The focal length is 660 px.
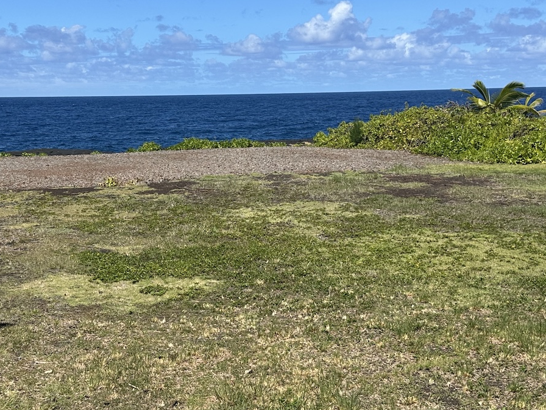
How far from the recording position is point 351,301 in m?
10.3

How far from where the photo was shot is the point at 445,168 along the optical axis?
26076 millimetres

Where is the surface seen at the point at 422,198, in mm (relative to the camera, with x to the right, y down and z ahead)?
(4278, -178, 19264)

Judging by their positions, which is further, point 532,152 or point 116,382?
point 532,152

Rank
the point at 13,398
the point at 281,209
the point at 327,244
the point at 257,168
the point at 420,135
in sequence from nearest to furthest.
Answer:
the point at 13,398 → the point at 327,244 → the point at 281,209 → the point at 257,168 → the point at 420,135

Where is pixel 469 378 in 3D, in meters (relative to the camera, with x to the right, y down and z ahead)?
(2.21, 1.95, 7.55)

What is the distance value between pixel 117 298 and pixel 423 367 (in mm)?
5037

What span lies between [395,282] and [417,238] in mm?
3307

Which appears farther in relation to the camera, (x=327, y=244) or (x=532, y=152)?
(x=532, y=152)

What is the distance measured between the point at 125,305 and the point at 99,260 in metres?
2.61

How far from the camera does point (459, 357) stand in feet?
26.7

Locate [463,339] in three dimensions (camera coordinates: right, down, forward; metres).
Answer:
(2.45, 1.74, 8.67)

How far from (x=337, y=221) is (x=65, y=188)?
34.5 feet

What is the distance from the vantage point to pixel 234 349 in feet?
27.5

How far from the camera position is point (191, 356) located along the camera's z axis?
818 centimetres

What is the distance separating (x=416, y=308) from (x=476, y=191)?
1139 cm

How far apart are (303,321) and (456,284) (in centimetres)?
314

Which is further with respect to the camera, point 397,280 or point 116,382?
point 397,280

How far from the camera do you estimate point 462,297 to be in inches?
412

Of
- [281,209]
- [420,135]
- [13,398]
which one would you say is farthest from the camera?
[420,135]

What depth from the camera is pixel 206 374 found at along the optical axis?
301 inches

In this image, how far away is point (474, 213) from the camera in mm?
16983

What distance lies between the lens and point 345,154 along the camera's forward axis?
103 feet
